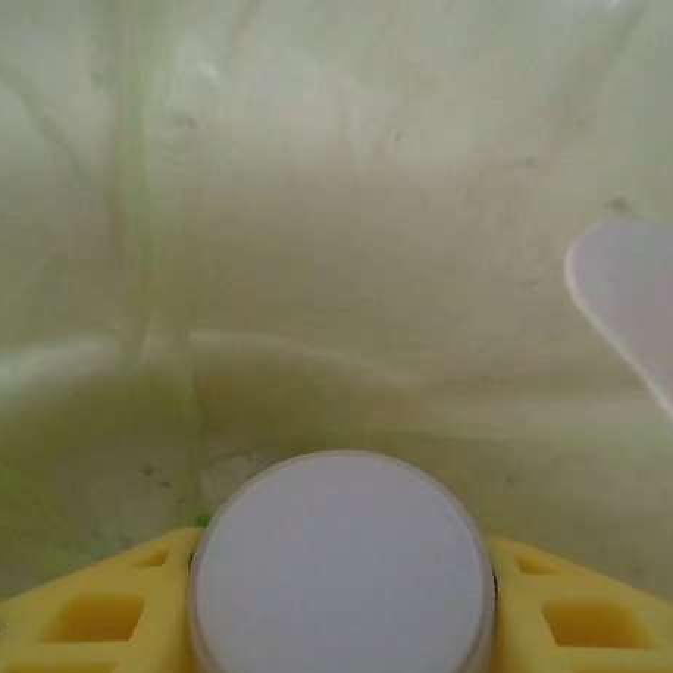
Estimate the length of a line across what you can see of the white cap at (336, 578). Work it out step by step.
True span ≈ 3.8 cm
Opposite edges: (190, 578), (492, 578)
Span in the image = 492 − 190 = 302 px
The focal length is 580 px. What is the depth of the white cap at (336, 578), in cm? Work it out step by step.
Depth = focal length × true span ÷ span in the image = 580 × 3.8 ÷ 302 = 7.3 cm
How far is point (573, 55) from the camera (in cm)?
7.3
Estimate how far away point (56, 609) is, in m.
0.07
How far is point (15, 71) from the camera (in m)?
0.10
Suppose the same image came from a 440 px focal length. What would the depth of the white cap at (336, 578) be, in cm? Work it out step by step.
Depth = focal length × true span ÷ span in the image = 440 × 3.8 ÷ 302 = 5.5 cm
